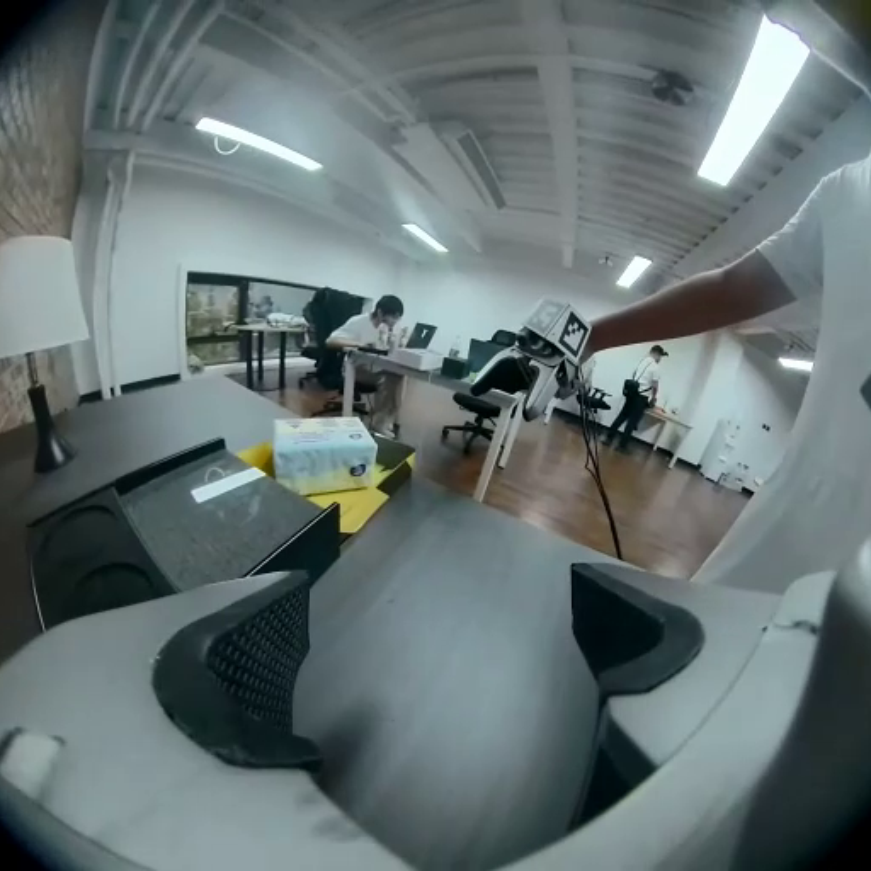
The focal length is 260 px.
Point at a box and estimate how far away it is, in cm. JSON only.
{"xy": [320, 455], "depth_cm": 30.9}
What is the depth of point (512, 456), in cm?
243.8
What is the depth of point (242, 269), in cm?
236.0
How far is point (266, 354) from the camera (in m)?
3.12
